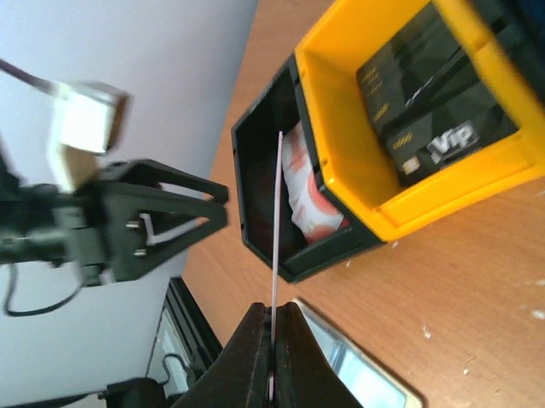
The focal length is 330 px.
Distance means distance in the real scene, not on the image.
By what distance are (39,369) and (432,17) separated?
0.83 m

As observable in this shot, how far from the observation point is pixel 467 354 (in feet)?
0.71

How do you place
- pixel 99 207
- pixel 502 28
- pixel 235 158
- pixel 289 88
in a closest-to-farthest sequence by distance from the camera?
1. pixel 502 28
2. pixel 99 207
3. pixel 289 88
4. pixel 235 158

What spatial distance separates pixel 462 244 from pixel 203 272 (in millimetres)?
436

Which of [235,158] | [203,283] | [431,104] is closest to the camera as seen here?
[431,104]

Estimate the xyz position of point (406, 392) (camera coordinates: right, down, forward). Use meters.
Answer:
(0.100, 0.141, 0.245)

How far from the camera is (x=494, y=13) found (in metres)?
0.16

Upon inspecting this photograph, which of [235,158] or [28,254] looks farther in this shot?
[235,158]

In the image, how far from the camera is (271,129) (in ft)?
1.25

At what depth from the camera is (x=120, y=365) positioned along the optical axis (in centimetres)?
72.6

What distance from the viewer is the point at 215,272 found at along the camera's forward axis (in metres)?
0.53

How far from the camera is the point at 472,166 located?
0.19m

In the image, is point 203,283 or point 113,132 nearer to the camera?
point 113,132

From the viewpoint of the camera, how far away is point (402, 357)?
0.832 ft

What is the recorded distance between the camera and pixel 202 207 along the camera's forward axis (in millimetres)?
226

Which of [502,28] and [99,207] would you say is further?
[99,207]

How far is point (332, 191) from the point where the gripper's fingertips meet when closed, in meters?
0.15

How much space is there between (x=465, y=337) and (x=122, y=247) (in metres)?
0.23

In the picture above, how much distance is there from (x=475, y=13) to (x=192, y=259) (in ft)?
1.82

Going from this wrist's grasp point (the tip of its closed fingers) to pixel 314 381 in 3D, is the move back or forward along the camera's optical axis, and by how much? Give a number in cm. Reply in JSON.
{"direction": "back", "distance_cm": 4.0}

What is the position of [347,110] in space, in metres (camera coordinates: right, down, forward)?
(0.064, -0.077, 0.280)

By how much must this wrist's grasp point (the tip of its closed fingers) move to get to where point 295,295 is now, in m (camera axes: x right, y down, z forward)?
(0.024, 0.069, 0.270)

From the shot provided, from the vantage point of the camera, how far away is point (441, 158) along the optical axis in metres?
0.23

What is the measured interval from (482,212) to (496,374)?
0.10 m

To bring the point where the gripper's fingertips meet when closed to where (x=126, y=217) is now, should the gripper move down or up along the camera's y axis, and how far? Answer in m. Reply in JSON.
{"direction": "up", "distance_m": 0.023}

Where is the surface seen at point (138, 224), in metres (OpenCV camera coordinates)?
(-0.087, 0.015, 0.217)

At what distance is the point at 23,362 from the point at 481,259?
776mm
